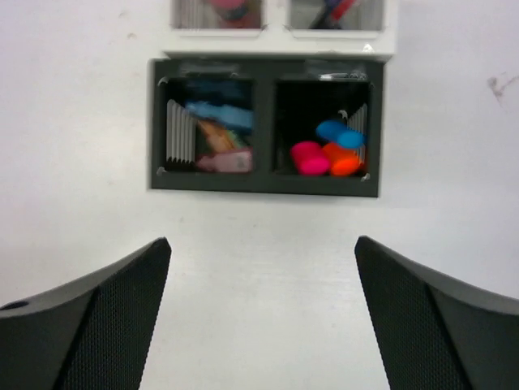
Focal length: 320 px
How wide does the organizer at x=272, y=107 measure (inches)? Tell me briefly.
Close to 4.4 inches.
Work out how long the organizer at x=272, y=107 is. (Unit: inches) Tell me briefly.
My estimate is 7.4 inches.
